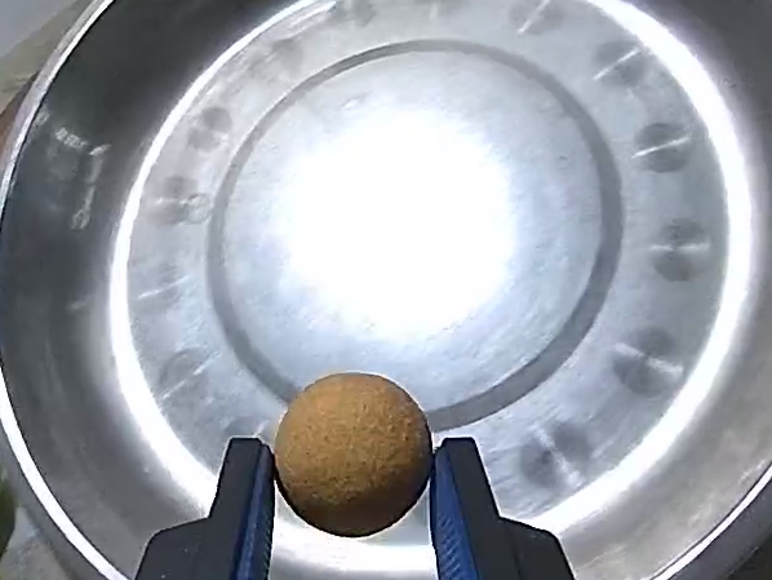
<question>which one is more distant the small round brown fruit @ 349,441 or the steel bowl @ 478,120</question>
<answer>The steel bowl sits farther back.</answer>
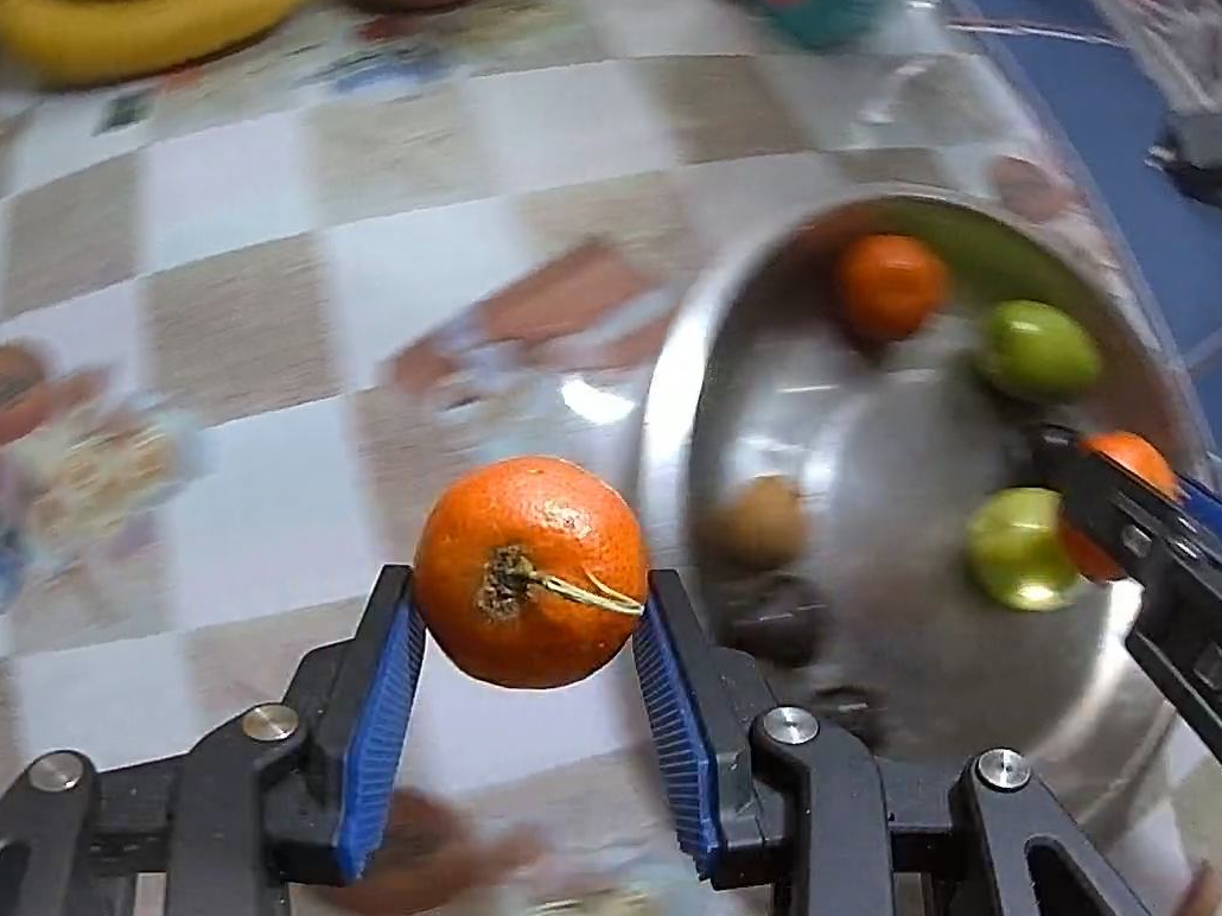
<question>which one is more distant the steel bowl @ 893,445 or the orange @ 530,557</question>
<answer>The steel bowl sits farther back.</answer>
